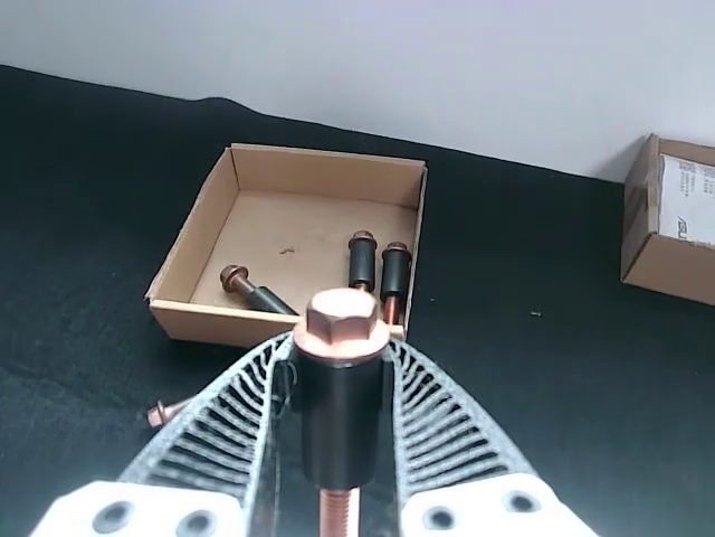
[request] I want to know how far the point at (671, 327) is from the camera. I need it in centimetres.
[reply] 34.4 centimetres
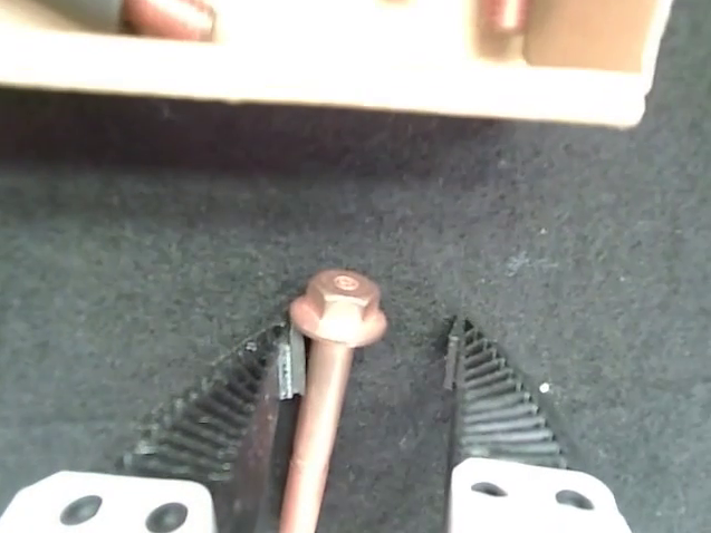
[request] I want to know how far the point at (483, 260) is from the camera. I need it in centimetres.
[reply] 14.1 centimetres
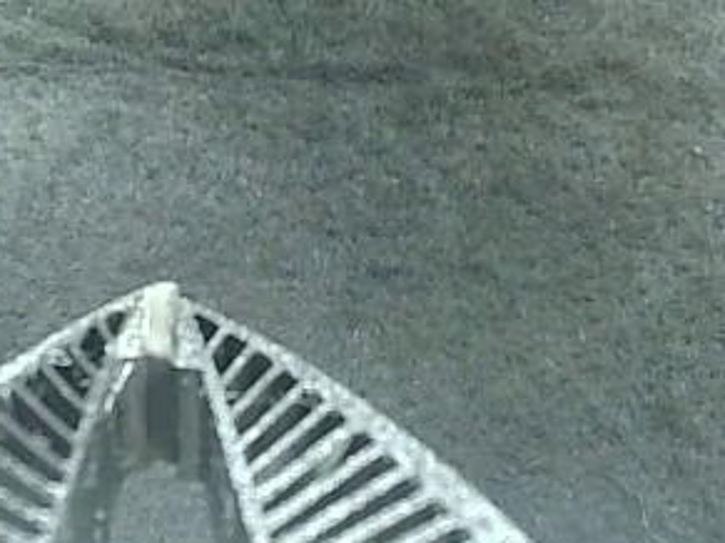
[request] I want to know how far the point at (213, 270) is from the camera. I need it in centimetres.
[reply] 18.3 centimetres
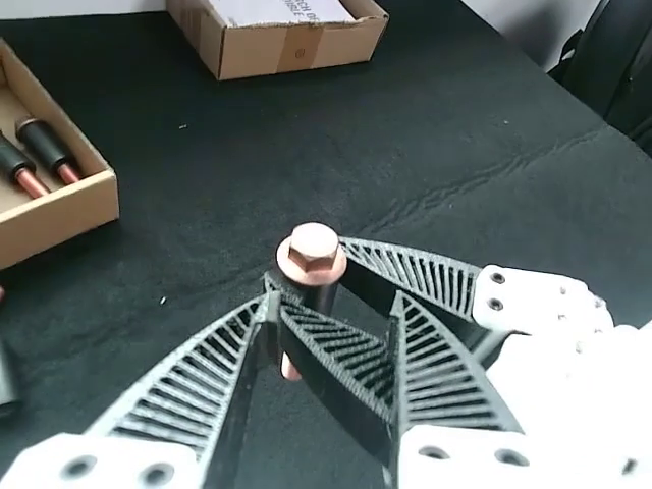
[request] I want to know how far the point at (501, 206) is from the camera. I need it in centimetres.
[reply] 42.6 centimetres
